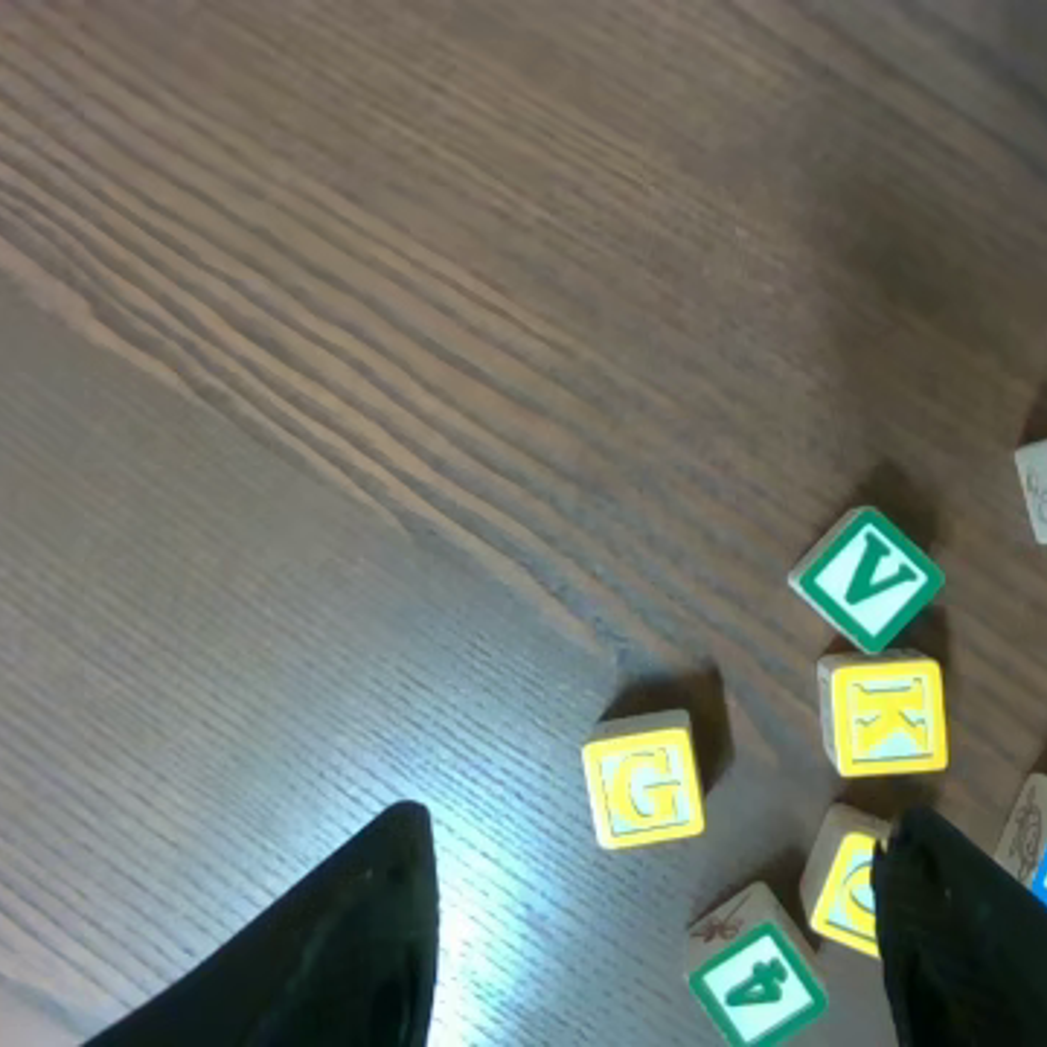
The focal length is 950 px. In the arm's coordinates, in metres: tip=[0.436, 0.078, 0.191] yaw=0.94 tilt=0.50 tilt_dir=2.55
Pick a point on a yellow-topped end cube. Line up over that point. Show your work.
Yellow-topped end cube: pixel (638, 751)
Spot straight below the gripper: (656, 665)
Error right in the image ≈ -0.005 m
Error up in the image ≈ -0.021 m
Image right, in the arm's axes = (cos(yaw), sin(yaw)) = (cos(0.94), sin(0.94)) = (0.590, 0.808)
Image up, in the arm's axes = (-sin(yaw), cos(yaw)) = (-0.808, 0.590)
Move = error right * image right + error up * image up = -0.005 * (0.590, 0.808) + (-0.021) * (-0.808, 0.590) = (0.014, -0.016) m
New position = tip + move = (0.436, 0.078) + (0.014, -0.016) = (0.450, 0.062) m
Length of the move = sqrt(0.014^2 + (-0.016)^2) = 0.021 m
Already lined up (within 0.02 m)? 0.021 >= 0.02, so no
